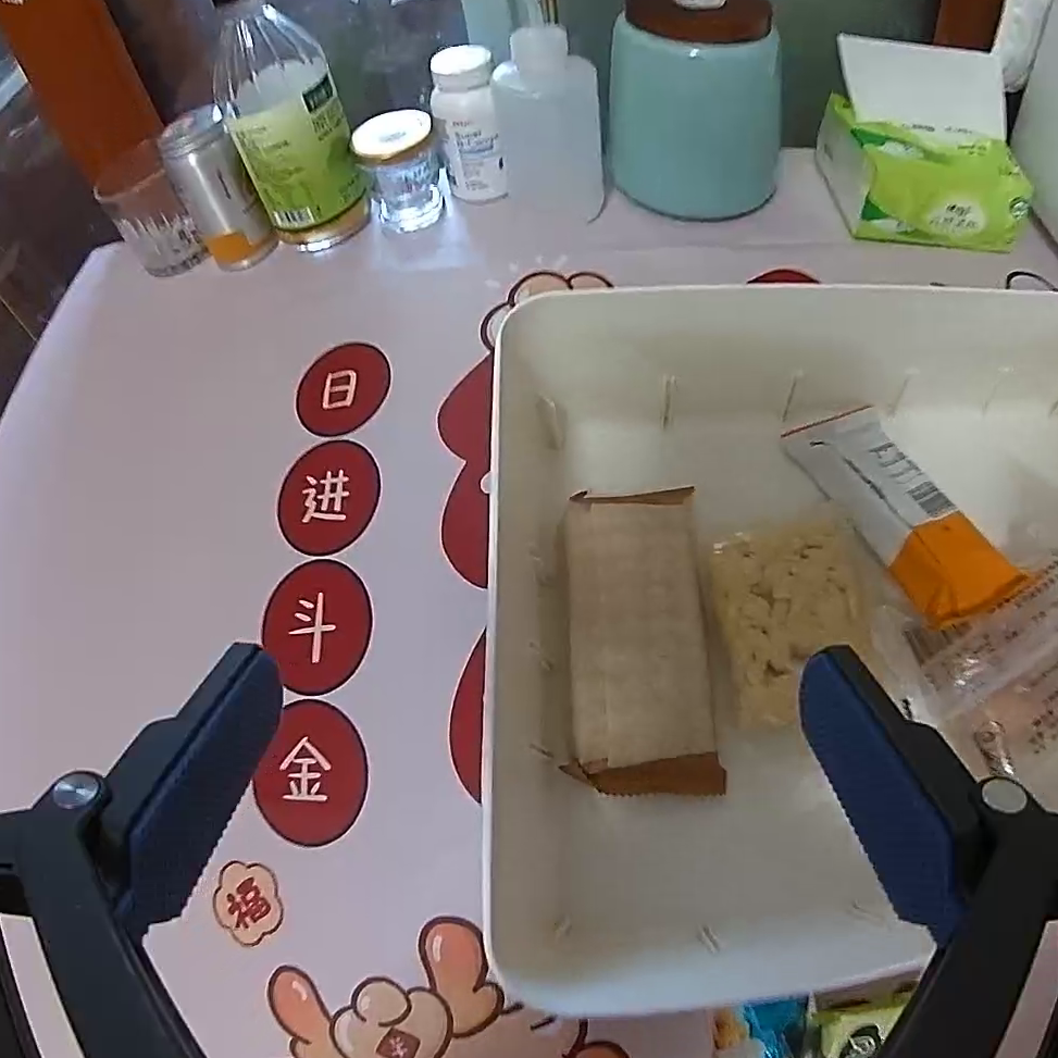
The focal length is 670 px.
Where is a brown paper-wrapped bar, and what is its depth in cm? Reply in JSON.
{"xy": [636, 640], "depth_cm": 25.2}
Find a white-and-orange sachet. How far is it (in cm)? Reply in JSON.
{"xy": [908, 515], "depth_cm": 23.9}
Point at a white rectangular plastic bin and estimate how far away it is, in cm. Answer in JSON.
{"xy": [527, 842], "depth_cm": 17.7}
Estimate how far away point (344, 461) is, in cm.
33.2
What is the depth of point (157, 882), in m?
0.061
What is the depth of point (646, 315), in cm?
25.8
